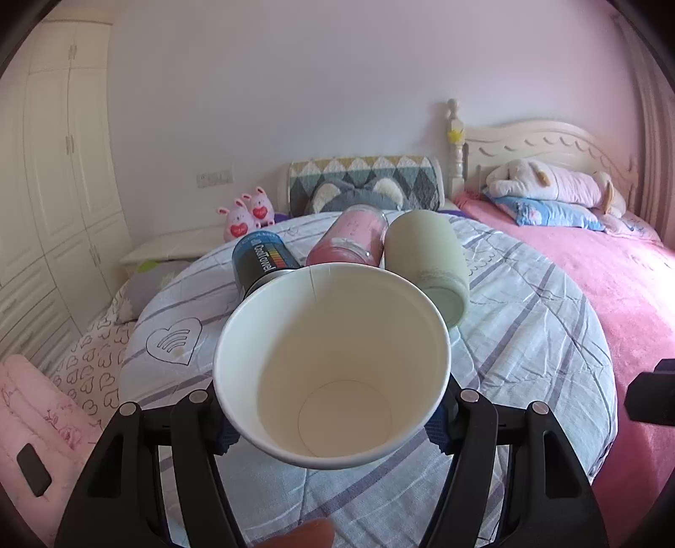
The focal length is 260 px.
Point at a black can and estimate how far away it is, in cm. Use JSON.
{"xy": [261, 257], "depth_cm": 20.3}
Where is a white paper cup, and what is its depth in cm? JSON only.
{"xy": [331, 364], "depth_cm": 11.9}
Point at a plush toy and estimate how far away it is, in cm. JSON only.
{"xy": [240, 221], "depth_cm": 77.6}
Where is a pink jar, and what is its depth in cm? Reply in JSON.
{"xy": [355, 238], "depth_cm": 22.6}
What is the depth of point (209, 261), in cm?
36.0
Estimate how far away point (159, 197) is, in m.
1.401
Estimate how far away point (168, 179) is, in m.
1.338
